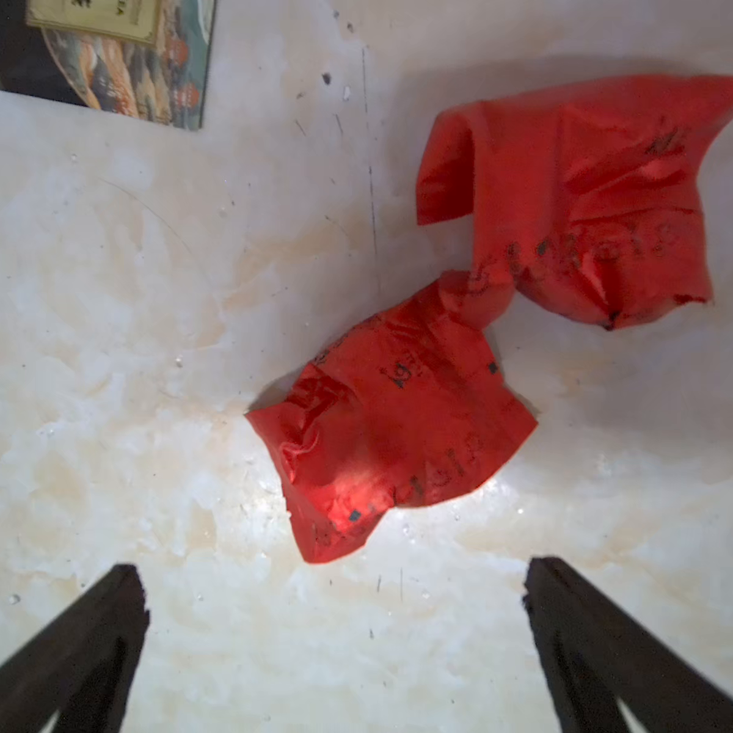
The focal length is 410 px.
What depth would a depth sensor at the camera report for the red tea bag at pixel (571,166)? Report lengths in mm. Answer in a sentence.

It's about 91 millimeters away.

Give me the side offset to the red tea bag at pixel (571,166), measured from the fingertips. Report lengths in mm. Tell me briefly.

Estimate: 52 millimeters to the right.

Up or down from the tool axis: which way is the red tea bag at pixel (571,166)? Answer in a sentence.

Shift up.

